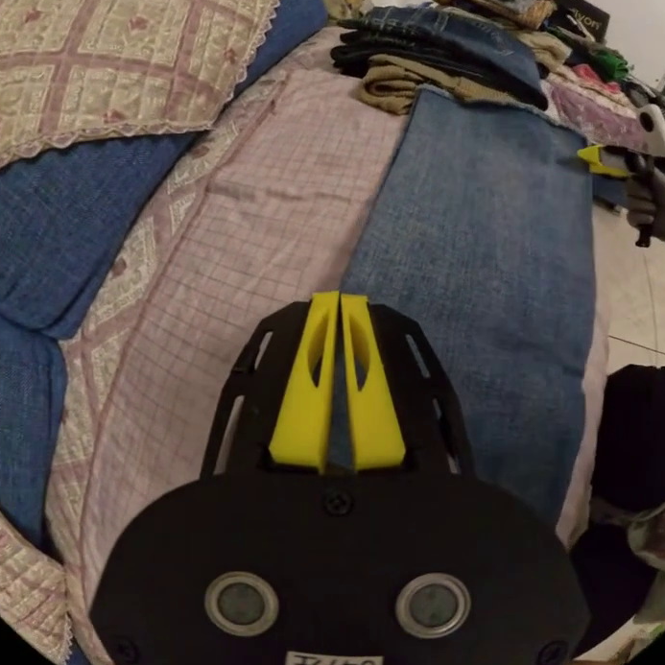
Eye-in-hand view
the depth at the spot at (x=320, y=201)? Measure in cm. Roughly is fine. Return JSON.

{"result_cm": 37}

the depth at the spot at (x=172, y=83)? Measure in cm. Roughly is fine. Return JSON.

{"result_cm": 27}

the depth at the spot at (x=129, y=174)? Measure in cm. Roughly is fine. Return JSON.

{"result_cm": 31}

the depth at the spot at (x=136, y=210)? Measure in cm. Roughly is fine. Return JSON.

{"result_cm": 37}

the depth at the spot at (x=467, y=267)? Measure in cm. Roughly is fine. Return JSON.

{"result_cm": 32}

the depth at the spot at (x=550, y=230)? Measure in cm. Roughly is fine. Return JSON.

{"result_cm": 31}

